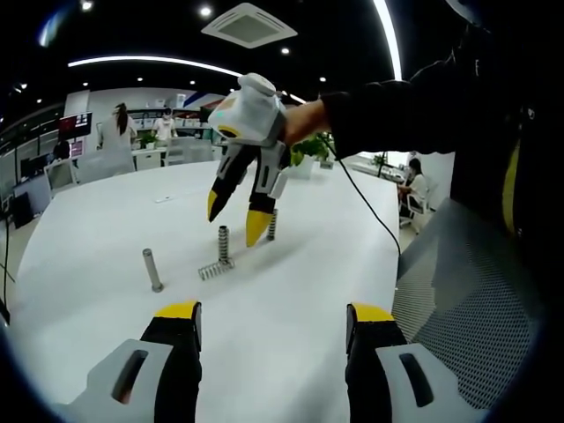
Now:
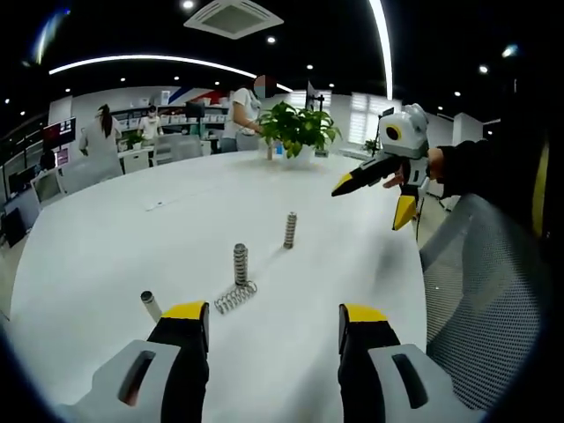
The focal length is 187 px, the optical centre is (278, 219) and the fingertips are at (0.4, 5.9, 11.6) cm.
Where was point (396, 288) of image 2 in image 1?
[365, 281]
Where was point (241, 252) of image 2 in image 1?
[224, 232]
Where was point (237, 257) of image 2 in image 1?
[221, 236]
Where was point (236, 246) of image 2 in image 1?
[220, 227]
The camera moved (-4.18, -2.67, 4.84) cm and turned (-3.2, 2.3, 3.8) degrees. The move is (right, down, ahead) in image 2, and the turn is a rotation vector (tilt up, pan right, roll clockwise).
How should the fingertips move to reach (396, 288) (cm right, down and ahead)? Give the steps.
Match in image 1: (365, 281)
Lens distortion: too large to triangulate
Estimated depth ≈ 21.7 cm
Right of the camera ≈ 17.0 cm
Down from the camera ≈ 10.0 cm
From the fingertips = (right, down, depth) − fingertips = (17.0, 10.0, 21.7) − (0.4, 5.9, 11.6) = (16.6, 4.1, 10.1) cm
Between the fingers? no
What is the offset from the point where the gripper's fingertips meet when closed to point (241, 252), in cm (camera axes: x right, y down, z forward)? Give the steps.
Match in image 1: (224, 232)
Lens distortion: small
With the camera's turn undone = (224, 232) rotated by (3.2, -2.3, -3.8) degrees = (217, 225)
Disparity in y = 225 − 252 = -27 px
Pixels from centre = 225 − 219 = 6 px
Depth = (focal length × move down − pixels from centre × move ahead) / disparity = (187 × (-2.67) − 6 × 4.84) / (-27) = (-499.29 − 29.04) / (-27) = -528.33 / (-27) = 19.6 cm
Right of the camera = (x − centre x) × depth / focal length = (241 − 278) × 19.6 / 187 = -3.9 cm
Down from the camera = (y − centre y) × depth / focal length = (252 − 219) × 19.6 / 187 = 3.5 cm
From the fingertips = (right, down, depth) − fingertips = (-3.9, 3.5, 19.6) − (0.4, 5.9, 11.6) = (-4.3, -2.4, 8.0) cm
Between the fingers? no
